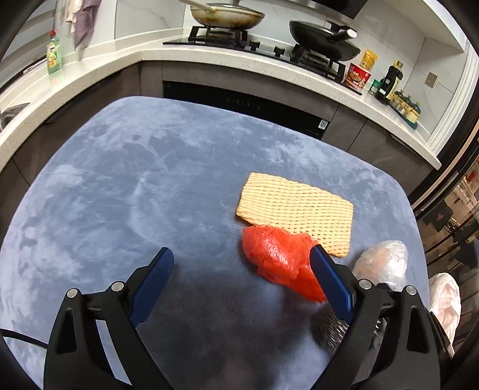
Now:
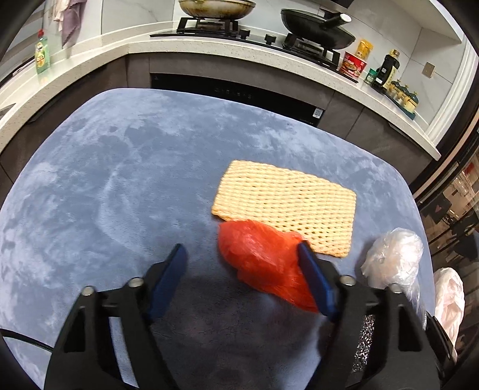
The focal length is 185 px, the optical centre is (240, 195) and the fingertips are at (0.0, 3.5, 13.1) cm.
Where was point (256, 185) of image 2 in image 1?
[272, 194]
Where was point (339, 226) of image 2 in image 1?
[339, 230]
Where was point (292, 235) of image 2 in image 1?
[302, 236]
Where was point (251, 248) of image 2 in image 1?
[268, 250]
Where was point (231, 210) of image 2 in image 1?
[252, 213]
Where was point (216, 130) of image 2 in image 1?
[233, 143]
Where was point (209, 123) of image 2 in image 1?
[226, 137]
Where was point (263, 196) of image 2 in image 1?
[277, 203]
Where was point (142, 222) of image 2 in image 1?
[172, 224]
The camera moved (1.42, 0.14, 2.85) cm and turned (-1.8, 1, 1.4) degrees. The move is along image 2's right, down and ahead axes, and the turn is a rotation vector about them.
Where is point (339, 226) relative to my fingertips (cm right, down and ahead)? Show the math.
Same point in image 1: (339, 230)
Lens distortion: too large to triangulate
Depth by eye ≈ 15.4 cm
Right of the camera ≈ 9.3 cm
Down from the camera ≈ 2.9 cm
Offset = (right, down, depth) - fingertips = (9.3, 2.9, 15.4) - (0.0, 3.5, 13.1) = (9.3, -0.6, 2.3) cm
Would closing now pinch that exact spot? no
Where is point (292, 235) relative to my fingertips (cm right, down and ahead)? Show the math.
Same point in image 1: (302, 236)
Lens distortion: small
With the camera's turn undone = (302, 236) rotated by (1.8, -1, -1.4) degrees = (299, 228)
Shift in x = 299 - 292 = 7 px, too small to triangulate
Depth by eye ≈ 11.8 cm
Right of the camera ≈ 3.5 cm
Down from the camera ≈ 2.6 cm
Offset = (right, down, depth) - fingertips = (3.5, 2.6, 11.8) - (0.0, 3.5, 13.1) = (3.5, -0.9, -1.3) cm
Would closing now pinch that exact spot? maybe
